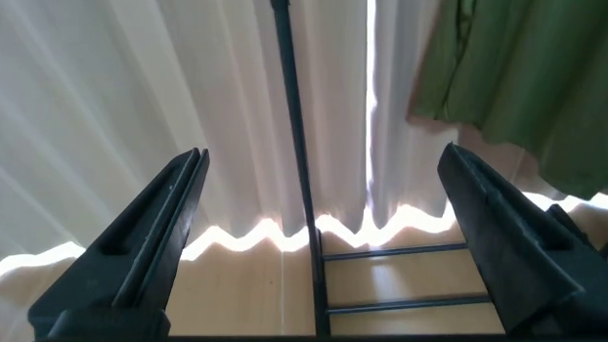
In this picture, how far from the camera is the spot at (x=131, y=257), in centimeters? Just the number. 10.1
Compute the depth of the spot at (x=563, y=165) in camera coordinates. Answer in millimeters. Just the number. 584
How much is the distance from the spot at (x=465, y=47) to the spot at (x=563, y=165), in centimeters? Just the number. 27.6
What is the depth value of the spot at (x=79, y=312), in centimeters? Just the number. 8.4
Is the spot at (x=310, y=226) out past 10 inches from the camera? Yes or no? yes
